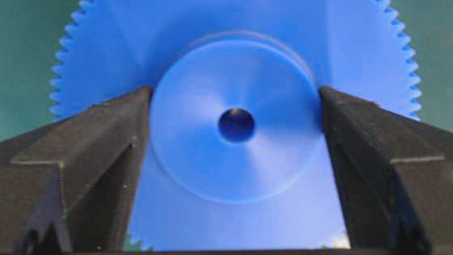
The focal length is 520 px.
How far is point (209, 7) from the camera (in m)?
0.16
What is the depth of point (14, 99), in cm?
27.9
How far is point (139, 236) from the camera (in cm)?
17.6
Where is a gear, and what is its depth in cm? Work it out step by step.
Location: (239, 22)
Edges: (56, 90), (416, 83)
Size in pixels = sqrt((416 - 56)**2 + (90 - 83)**2) = 360 px
True size ~ 11.8 cm
Distance from the camera = focal length * true size / size in pixels = 520 * 11.8 / 360 = 17.0 cm
